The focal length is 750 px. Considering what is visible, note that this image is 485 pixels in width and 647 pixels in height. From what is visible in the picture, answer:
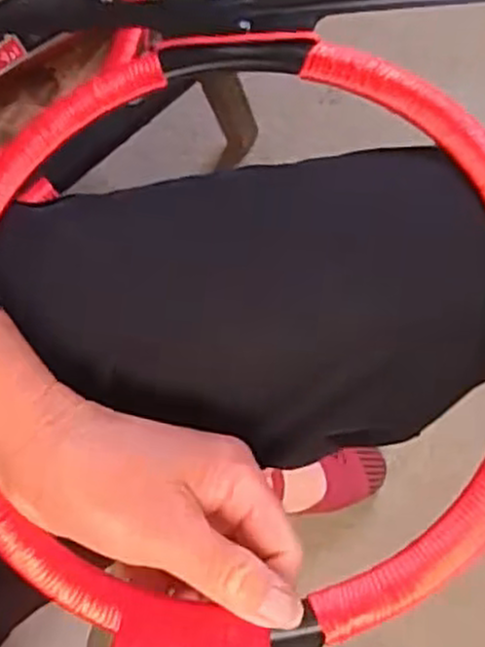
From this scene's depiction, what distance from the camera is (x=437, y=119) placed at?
1.134 feet

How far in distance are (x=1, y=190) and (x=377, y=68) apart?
183mm

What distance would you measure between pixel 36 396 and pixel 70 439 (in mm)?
22

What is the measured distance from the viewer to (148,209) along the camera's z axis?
360mm

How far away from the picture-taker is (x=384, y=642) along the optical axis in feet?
2.490

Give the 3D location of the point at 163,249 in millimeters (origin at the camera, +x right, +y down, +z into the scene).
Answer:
(-37, -34, 351)

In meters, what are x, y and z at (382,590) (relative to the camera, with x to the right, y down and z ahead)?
(0.053, 0.103, 0.287)

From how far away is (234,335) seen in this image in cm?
33.9

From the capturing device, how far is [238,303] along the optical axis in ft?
1.132

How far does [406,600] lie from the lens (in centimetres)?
28.3

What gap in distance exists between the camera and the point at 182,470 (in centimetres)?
28.2

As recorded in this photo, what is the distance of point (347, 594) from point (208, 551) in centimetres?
5.9

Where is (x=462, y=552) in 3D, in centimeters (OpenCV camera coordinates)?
(8.4, 8.8, 28.7)

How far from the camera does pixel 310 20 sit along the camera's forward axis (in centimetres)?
37.5

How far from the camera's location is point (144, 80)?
1.216 feet

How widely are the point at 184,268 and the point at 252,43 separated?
11.6cm
